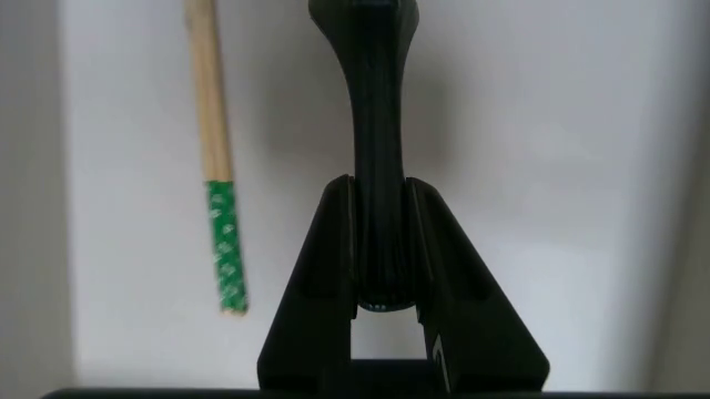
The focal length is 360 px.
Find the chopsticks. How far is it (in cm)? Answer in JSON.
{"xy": [213, 166], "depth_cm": 19.5}
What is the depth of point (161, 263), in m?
0.206
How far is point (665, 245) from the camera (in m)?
0.183
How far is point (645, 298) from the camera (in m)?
0.190
